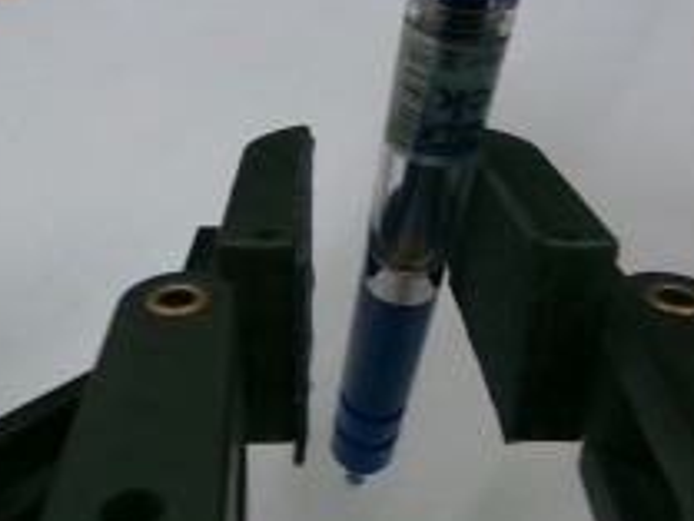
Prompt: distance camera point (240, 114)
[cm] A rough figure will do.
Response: Approx. 30 cm.

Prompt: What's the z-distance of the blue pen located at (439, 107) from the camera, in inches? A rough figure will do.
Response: Approx. 3 in.

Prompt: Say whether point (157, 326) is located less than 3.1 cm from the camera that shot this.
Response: No.

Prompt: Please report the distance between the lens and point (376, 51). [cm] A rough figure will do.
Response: Approx. 34 cm.

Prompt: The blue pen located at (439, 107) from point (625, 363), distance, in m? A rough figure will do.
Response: Approx. 0.04 m.

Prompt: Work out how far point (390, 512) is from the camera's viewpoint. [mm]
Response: Approx. 169 mm.

